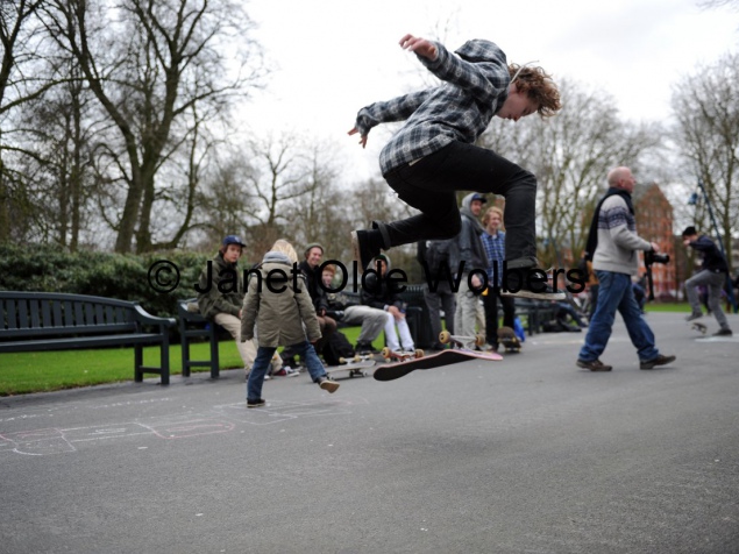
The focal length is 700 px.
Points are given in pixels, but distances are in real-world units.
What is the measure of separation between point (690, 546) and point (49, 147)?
16067 mm

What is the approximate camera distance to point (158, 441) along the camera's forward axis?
15.6 ft

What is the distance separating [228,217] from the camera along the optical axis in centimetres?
3043

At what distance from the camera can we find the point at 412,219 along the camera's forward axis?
4826 mm

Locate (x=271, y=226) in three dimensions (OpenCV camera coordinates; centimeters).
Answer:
(-493, -255, 3514)

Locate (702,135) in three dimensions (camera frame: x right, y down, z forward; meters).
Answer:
(18.65, -7.92, 39.17)

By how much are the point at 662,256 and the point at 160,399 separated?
5.39m

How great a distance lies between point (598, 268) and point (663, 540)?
5974 millimetres

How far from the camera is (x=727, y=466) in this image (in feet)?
11.8

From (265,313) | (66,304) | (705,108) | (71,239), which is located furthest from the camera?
(705,108)

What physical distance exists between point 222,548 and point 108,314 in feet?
22.1

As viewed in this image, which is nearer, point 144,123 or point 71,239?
point 71,239

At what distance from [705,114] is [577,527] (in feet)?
131

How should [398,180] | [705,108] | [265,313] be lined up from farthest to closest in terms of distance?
[705,108]
[265,313]
[398,180]

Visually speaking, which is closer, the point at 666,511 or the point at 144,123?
the point at 666,511

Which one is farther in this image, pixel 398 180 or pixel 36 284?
pixel 36 284

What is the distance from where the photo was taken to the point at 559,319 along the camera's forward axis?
1766 cm

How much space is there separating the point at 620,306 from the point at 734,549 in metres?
6.16

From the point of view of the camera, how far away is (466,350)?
4550 millimetres

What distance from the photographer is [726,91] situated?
3483 centimetres

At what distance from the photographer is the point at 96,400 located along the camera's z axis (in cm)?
704

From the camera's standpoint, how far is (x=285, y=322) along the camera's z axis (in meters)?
6.62

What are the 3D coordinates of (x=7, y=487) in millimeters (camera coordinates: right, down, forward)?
(-1854, 1076, 3566)
